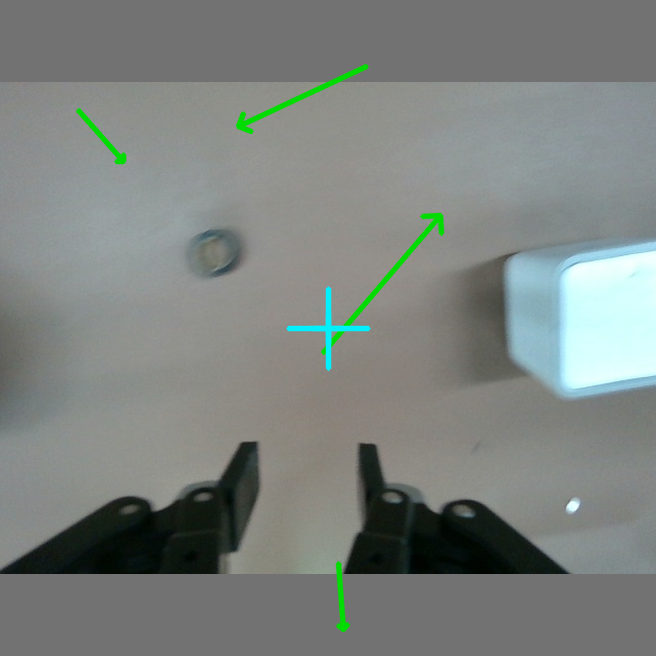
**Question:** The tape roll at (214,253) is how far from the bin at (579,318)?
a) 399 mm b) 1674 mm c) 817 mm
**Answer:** a) 399 mm

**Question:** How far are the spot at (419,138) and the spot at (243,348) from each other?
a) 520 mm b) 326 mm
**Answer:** b) 326 mm

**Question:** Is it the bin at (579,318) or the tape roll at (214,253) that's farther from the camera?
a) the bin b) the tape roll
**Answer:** b) the tape roll

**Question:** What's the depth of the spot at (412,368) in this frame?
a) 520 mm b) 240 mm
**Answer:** a) 520 mm

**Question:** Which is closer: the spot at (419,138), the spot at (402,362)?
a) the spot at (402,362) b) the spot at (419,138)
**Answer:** b) the spot at (419,138)

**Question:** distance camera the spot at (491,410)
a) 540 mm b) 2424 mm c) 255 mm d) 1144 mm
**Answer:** a) 540 mm

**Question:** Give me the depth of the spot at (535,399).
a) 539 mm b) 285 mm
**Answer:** a) 539 mm

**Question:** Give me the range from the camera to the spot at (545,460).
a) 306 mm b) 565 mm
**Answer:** b) 565 mm

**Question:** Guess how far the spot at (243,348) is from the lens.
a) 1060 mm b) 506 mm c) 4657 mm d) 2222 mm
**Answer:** b) 506 mm

